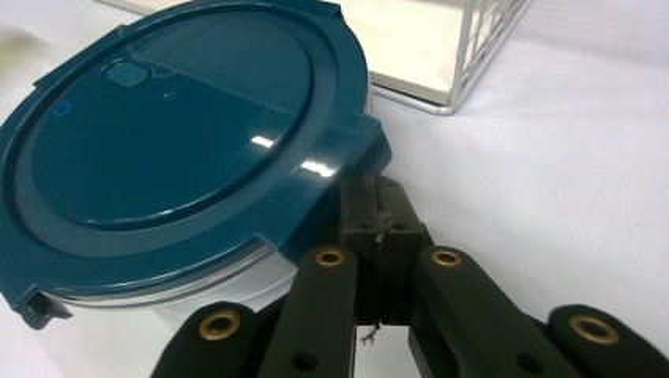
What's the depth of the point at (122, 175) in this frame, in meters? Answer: 0.097 meters
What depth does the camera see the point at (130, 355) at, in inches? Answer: 5.7 inches
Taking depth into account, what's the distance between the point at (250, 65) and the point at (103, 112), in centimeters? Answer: 5.5 centimeters
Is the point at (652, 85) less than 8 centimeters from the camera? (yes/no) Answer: no
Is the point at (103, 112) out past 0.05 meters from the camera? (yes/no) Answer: yes
